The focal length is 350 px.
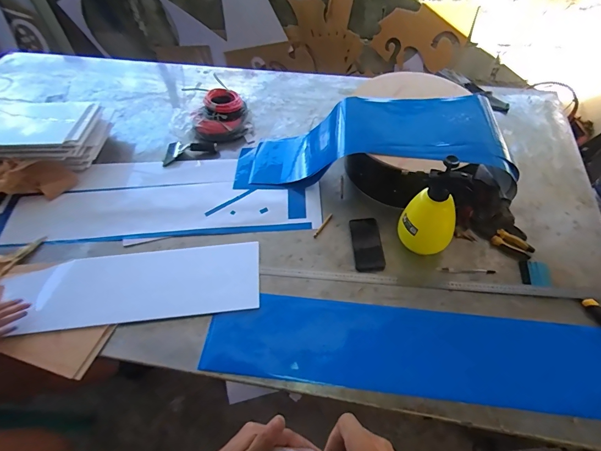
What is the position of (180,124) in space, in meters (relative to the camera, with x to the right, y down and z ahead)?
(-0.408, -0.350, 1.229)

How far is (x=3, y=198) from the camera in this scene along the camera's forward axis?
1075mm

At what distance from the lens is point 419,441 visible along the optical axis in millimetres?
1290

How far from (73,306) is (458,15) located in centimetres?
210.5

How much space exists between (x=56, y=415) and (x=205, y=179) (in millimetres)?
1032

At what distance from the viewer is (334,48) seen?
1.97m

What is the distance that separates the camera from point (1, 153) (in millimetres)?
1066

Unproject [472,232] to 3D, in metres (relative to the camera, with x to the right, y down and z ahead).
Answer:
(0.487, 0.019, 0.950)

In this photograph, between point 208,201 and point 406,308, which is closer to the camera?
point 406,308

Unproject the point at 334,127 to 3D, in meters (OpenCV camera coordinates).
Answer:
(0.109, -0.304, 1.073)

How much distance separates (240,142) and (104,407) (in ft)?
3.73

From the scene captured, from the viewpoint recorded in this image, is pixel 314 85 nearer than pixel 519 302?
No

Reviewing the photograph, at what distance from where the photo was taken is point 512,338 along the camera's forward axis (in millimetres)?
766

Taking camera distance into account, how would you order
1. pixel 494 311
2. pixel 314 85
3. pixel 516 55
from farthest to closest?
1. pixel 516 55
2. pixel 314 85
3. pixel 494 311

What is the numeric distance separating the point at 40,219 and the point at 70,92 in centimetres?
66.8

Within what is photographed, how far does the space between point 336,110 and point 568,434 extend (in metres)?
0.98

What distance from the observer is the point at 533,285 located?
83.7 cm

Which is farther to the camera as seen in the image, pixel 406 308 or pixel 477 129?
pixel 477 129

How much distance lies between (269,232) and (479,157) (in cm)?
62.0

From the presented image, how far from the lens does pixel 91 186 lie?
1154mm

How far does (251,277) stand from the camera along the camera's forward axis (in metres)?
1.18

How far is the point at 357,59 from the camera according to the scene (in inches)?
78.87

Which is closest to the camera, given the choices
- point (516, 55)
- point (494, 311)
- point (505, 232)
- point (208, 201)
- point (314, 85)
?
point (494, 311)
